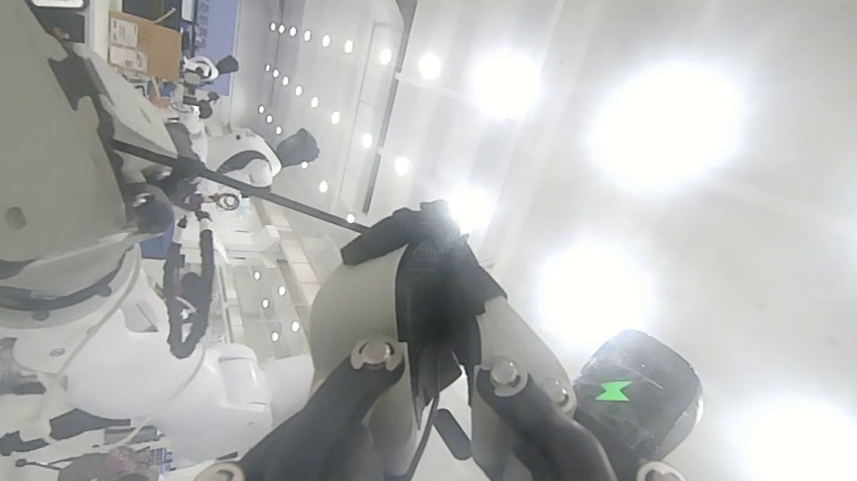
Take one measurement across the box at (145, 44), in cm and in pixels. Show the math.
Actual size ≈ 23.0 cm
Edges: (138, 73), (151, 21)
Size in pixels = √((151 - 138)² + (73 - 21)²) = 54 px
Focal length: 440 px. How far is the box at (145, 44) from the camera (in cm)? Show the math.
Depth = focal length × actual size / size in pixels = 440 × 23.0 / 54 = 187.4 cm
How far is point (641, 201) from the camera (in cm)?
394.3
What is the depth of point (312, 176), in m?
7.057
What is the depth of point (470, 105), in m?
5.428
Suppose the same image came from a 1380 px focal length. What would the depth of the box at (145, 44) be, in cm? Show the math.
Depth = focal length × actual size / size in pixels = 1380 × 23.0 / 54 = 587.8 cm
